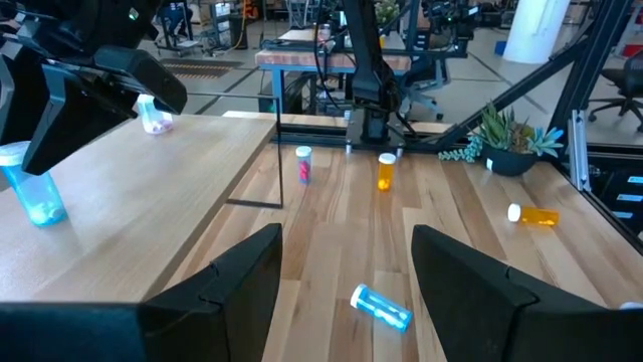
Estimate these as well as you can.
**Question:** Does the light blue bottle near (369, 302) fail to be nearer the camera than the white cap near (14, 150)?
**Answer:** yes

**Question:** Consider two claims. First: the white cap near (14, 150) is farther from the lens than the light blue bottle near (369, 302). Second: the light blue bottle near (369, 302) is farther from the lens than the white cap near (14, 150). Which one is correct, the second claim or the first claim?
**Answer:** the second claim

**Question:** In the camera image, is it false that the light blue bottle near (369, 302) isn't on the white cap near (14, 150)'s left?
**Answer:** no

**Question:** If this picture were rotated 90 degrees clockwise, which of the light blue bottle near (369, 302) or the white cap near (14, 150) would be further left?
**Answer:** the light blue bottle

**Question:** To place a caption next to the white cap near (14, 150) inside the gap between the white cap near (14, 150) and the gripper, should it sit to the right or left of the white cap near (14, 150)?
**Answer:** right

